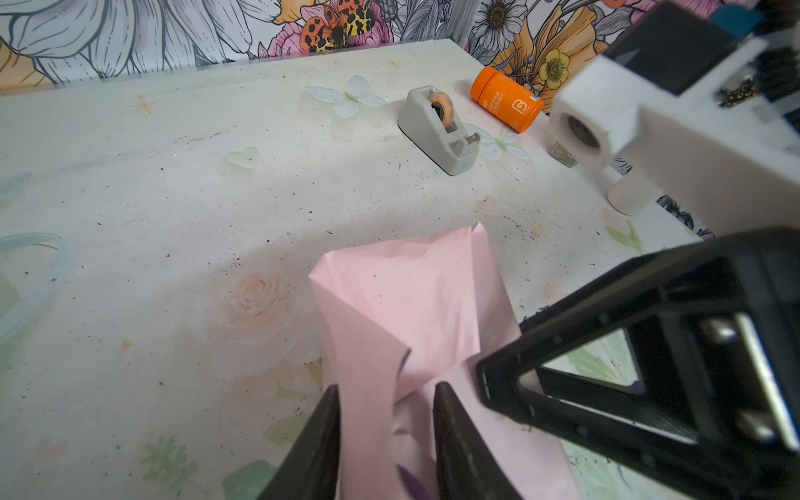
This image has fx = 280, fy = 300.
Moving straight along its axis, the tool tip reaches the level of the tape dispenser after 32.3 cm.
To be in line with the tape dispenser, the fingertips should slide 6.5 cm to the right.
In the eye-in-hand camera, the up/down gap between the gripper's aim and the tape dispenser is 4.4 cm up.
